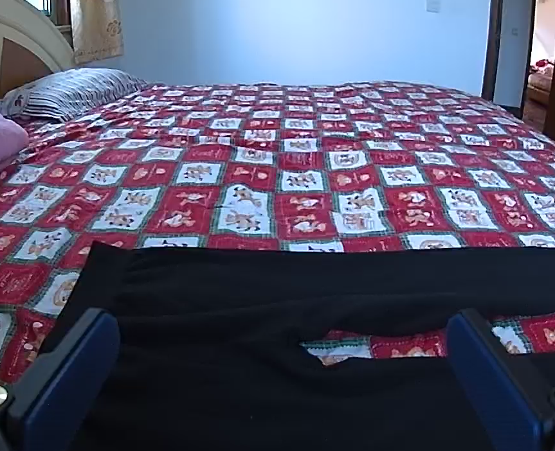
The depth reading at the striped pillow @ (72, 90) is 1.189 m.
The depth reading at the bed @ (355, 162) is 0.797 m.
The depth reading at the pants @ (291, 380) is 0.321 m.
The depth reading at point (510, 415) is 0.070 m.
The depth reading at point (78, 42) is 1.589 m.
